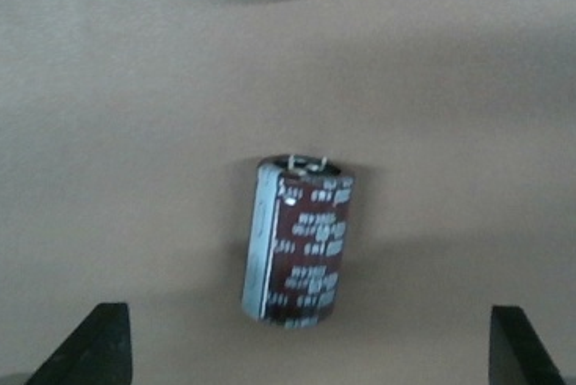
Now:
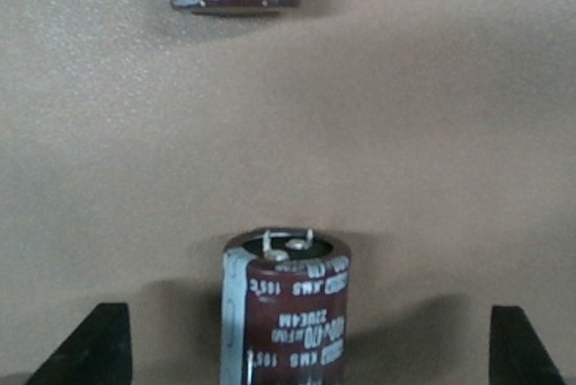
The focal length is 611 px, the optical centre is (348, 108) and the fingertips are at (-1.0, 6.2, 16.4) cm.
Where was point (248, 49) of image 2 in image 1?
[286, 13]
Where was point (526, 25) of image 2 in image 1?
[504, 14]
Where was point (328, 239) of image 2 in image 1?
[338, 166]
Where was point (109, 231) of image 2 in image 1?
[163, 148]
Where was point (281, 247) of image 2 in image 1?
[302, 167]
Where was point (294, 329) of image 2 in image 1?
[309, 225]
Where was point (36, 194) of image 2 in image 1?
[109, 113]
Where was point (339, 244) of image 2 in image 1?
[346, 170]
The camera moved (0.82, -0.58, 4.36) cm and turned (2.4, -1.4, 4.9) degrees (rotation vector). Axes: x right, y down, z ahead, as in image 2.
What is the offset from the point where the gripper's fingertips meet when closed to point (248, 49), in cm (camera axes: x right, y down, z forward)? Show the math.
Same point in image 1: (286, 13)
Lens distortion: small
With the camera's turn undone = (286, 13) rotated by (-2.4, 1.4, -4.9) degrees = (295, 44)
Shift in x = 295 − 248 = 47 px
Pixels from centre = 295 − 348 = -53 px
Depth = (focal length × move right − pixels from centre × move ahead) / shift = (611 × 0.82 − (-53) × 4.36) / 47 = (501.02 − (-231.08)) / 47 = 732.1 / 47 = 15.6 cm
Right of the camera = (x − centre x) × depth / focal length = (248 − 348) × 15.6 / 611 = -2.6 cm
Down from the camera = (y − centre y) × depth / focal length = (49 − 108) × 15.6 / 611 = -1.5 cm
Offset = (right, down, depth) − fingertips = (-2.6, -1.5, 15.6) − (-1.0, 6.2, 16.4) = (-1.6, -7.7, -0.8) cm
Would closing now pinch that exact spot? no
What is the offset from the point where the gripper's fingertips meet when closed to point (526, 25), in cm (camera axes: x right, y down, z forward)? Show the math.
Same point in image 1: (504, 14)
Lens distortion: small, but the point shifts too little to triangulate reliably
Depth by eye ≈ 15.5 cm
Right of the camera = (x − centre x) × depth / focal length = (526 − 348) × 15.5 / 611 = 4.5 cm
Down from the camera = (y − centre y) × depth / focal length = (25 − 108) × 15.5 / 611 = -2.1 cm
Offset = (right, down, depth) − fingertips = (4.5, -2.1, 15.5) − (-1.0, 6.2, 16.4) = (5.5, -8.3, -0.9) cm
Would closing now pinch that exact spot? no
